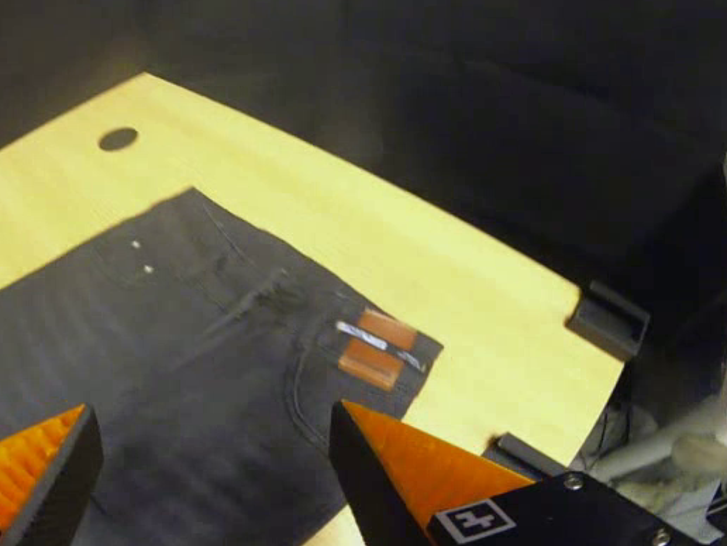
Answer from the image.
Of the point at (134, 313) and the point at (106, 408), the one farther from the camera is the point at (134, 313).
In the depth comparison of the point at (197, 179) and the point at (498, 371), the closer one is the point at (498, 371).
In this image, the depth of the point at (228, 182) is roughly 17.8 in.
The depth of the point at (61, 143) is 18.2 in.
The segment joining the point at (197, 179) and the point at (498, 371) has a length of 14.5 in.
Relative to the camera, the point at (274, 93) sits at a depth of 29.8 in.
